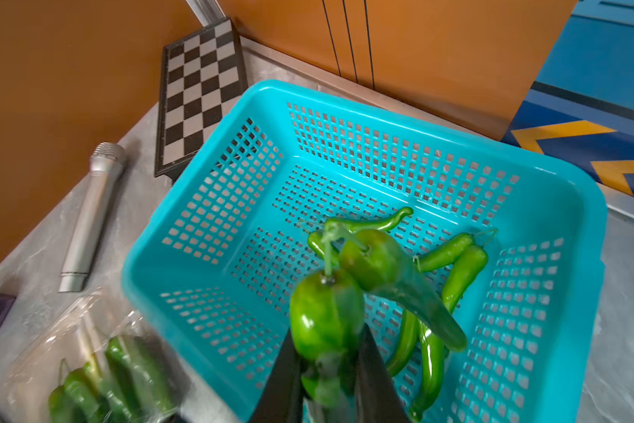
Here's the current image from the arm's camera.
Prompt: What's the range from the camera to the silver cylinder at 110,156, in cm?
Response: 44.3 cm

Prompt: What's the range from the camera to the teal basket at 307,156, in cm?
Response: 37.3 cm

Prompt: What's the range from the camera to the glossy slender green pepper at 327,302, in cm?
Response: 7.2 cm

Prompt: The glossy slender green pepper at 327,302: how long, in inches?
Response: 1.5 in

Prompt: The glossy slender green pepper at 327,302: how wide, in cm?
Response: 1.9 cm

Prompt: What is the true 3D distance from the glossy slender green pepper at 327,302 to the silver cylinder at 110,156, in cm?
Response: 53.4 cm

